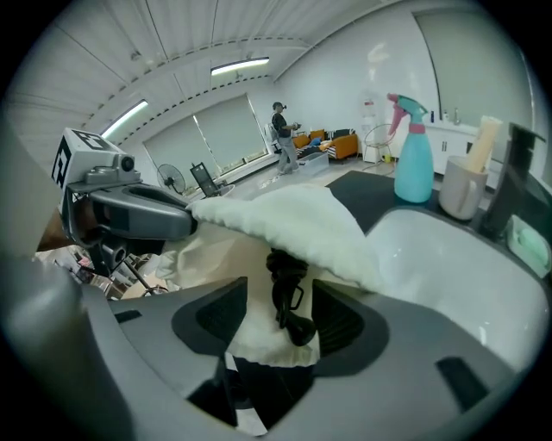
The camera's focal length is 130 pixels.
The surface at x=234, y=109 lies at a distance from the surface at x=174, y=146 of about 206 cm.
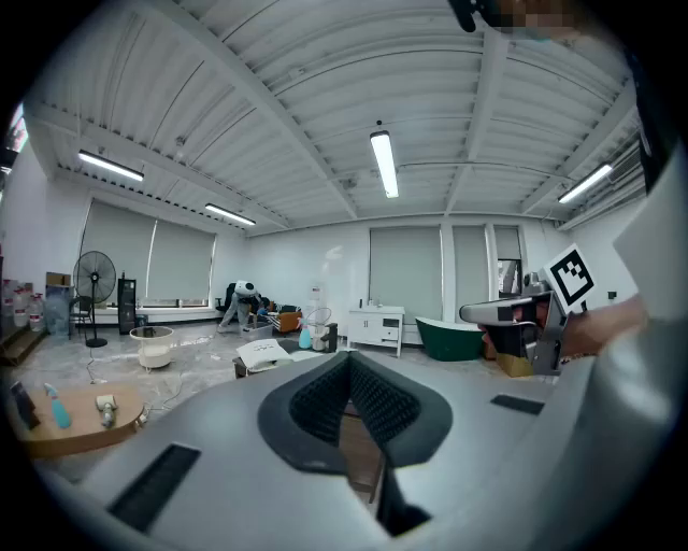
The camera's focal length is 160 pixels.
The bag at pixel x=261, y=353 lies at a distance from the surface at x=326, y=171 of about 220 cm.
